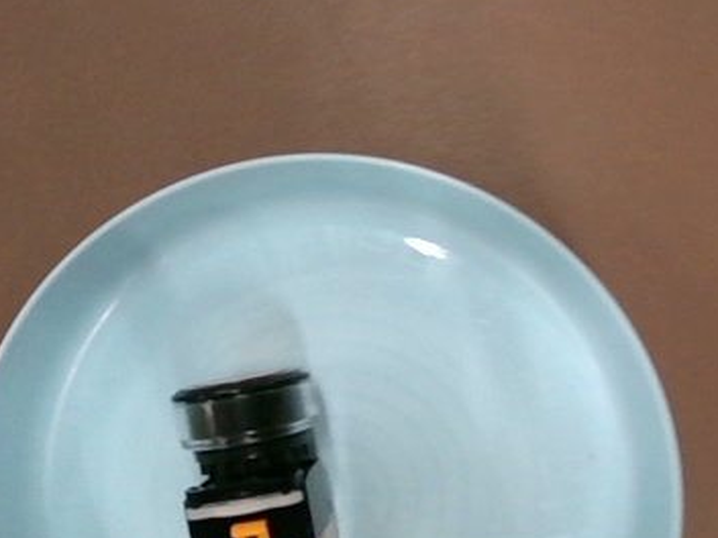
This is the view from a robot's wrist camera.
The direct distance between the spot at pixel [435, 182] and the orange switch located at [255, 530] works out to 9.7 cm.
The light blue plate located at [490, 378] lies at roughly 21.6 cm from the camera.
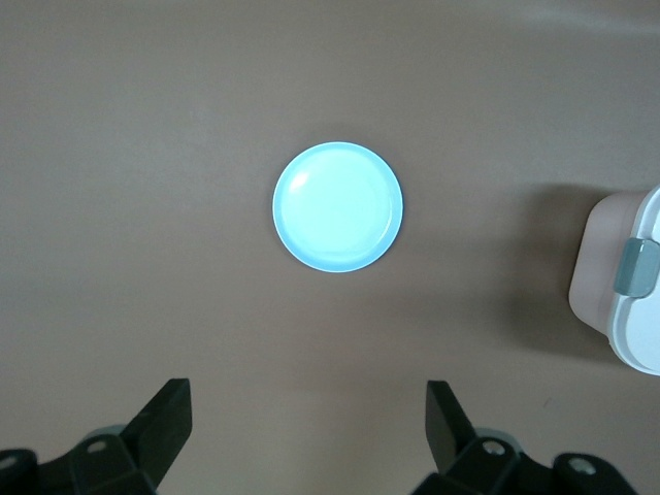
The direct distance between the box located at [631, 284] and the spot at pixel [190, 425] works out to 48.6 cm.
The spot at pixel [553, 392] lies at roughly 62.5 cm from the camera.
